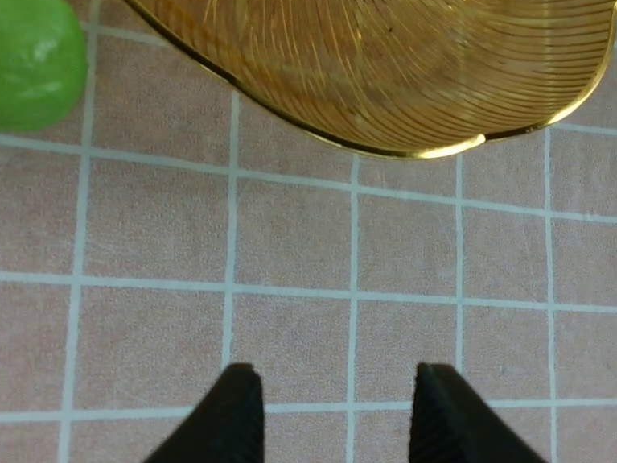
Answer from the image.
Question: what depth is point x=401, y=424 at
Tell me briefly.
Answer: The range from the camera to point x=401, y=424 is 26.5 cm.

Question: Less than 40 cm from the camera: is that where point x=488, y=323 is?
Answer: yes

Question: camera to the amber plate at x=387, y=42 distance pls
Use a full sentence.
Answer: The estimated depth of the amber plate at x=387, y=42 from the camera is 27.8 cm.

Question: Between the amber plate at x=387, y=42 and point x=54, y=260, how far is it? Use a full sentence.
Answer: The estimated distance from the amber plate at x=387, y=42 to point x=54, y=260 is 14.6 cm.

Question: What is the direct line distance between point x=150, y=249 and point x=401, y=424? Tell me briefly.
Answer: The distance of point x=150, y=249 from point x=401, y=424 is about 11.2 cm.

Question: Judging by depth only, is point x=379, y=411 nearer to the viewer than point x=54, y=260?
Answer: no

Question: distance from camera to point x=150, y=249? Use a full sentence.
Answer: The distance from the camera to point x=150, y=249 comes out to 22.9 cm.

